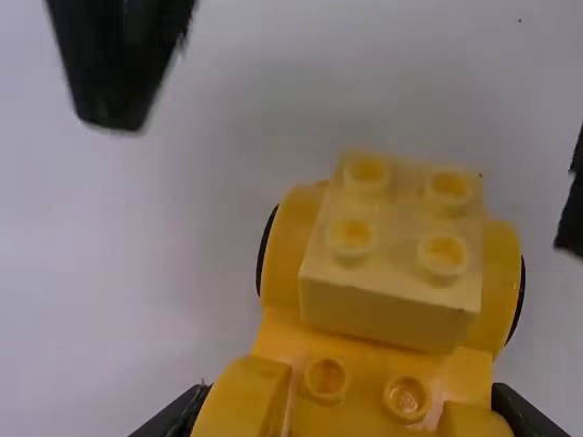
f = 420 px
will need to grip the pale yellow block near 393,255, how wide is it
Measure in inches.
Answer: About 1.2 in.
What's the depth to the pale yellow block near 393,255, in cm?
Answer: About 7.4 cm.
